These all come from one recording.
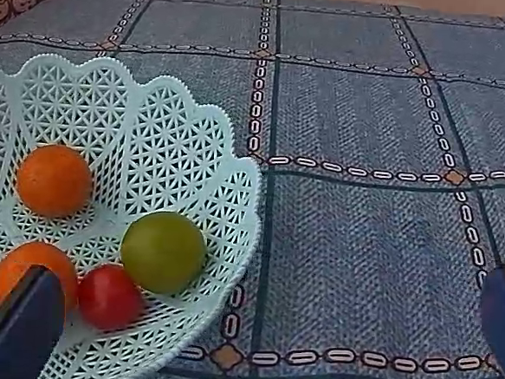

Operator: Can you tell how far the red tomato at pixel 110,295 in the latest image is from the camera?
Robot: Estimated at 202 mm.
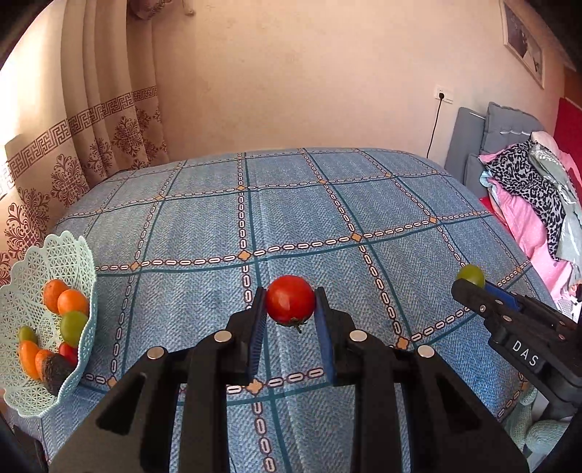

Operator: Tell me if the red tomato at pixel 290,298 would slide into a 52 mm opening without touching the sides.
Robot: Yes
